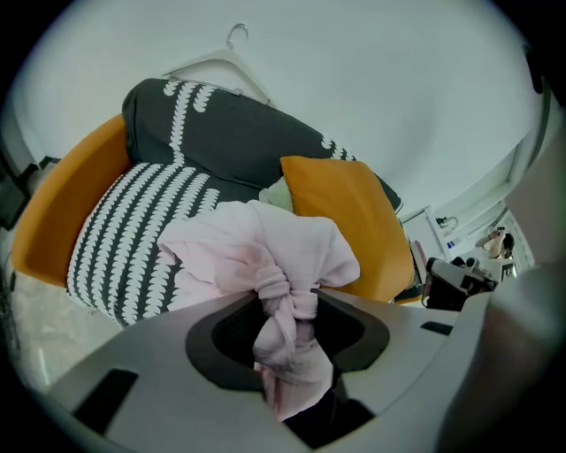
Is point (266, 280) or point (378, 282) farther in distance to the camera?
point (378, 282)

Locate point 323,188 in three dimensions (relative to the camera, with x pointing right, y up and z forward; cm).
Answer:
(10.5, 9.5, 34.6)

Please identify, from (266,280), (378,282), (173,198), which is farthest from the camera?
(173,198)

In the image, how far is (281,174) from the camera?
19.82 inches

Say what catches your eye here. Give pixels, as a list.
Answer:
- white wire hanger (225, 53)

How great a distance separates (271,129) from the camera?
0.400 m

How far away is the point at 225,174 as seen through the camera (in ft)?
1.560

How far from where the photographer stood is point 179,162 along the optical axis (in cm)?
41.1

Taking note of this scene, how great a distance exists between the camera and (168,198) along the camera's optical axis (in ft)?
1.093

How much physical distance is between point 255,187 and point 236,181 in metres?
0.078

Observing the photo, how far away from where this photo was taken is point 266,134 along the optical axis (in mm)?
405

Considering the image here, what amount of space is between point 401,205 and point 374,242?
2.599 ft

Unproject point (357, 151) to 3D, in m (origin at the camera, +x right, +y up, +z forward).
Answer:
(0.337, 0.334, 0.525)

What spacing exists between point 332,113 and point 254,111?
0.932ft

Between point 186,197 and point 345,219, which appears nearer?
point 345,219

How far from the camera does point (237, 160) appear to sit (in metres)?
0.446

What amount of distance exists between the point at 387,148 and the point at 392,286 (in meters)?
0.601

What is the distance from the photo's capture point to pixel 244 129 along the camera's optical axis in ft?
1.250
